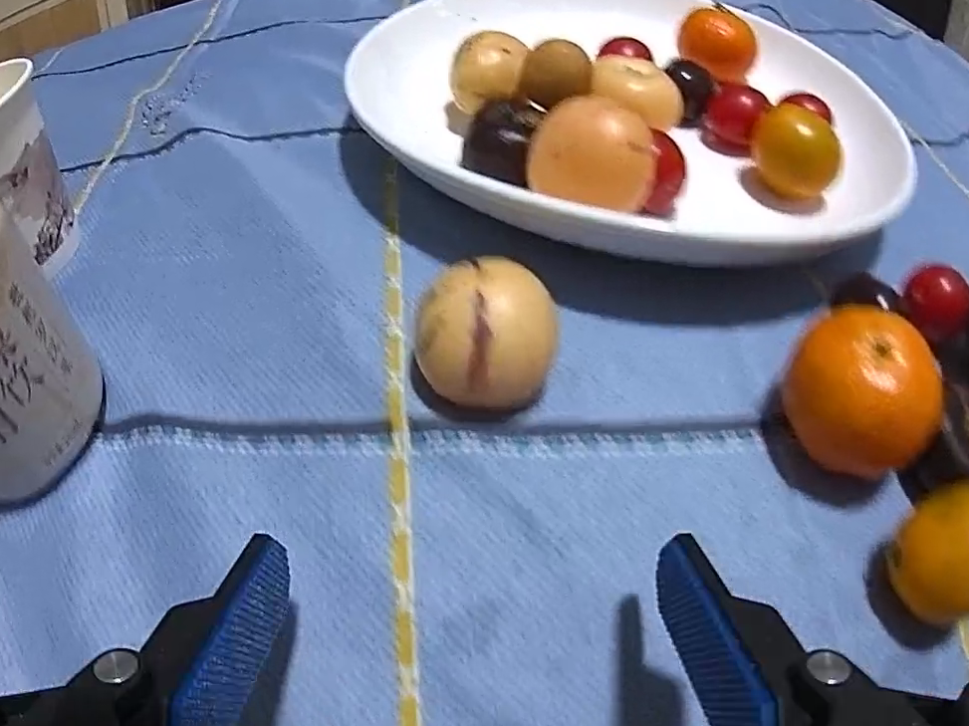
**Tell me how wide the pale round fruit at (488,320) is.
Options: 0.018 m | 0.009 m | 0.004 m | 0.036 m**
0.036 m

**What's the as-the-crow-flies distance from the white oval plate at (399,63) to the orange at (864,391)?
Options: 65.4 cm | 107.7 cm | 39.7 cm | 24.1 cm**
24.1 cm

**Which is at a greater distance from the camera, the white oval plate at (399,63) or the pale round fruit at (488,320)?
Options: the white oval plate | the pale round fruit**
the white oval plate

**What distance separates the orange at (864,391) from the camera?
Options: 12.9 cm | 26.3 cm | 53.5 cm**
12.9 cm

